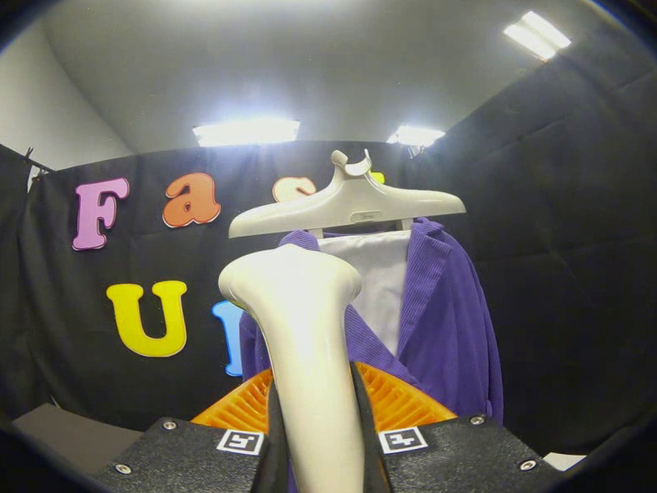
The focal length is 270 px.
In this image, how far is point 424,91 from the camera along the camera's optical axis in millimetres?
2057

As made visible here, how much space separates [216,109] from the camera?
6.904 feet

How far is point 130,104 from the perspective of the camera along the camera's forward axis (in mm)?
1597

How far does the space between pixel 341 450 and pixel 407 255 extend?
29.9 cm

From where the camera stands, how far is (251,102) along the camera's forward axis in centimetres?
209.2

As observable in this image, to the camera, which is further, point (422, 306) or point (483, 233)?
point (483, 233)

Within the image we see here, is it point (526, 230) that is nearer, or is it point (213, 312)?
point (526, 230)

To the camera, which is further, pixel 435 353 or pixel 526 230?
pixel 526 230

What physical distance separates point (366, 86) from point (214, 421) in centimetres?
260.3

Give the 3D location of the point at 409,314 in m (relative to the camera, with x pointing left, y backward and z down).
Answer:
(-0.100, -0.318, 0.096)

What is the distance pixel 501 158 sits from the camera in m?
0.67

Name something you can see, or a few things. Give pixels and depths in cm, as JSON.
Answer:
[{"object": "purple corduroy jacket", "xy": [446, 334], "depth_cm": 31.0}, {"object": "cream plastic garment steamer", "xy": [313, 351], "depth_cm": 11.9}]

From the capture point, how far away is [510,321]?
0.64 meters

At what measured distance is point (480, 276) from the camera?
2.570 feet

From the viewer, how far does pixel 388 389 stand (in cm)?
10.3

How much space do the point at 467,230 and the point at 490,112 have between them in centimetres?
47.8

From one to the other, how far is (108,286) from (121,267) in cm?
9.5

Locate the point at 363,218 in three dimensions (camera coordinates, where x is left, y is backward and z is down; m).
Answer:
(-0.049, -0.376, -0.044)
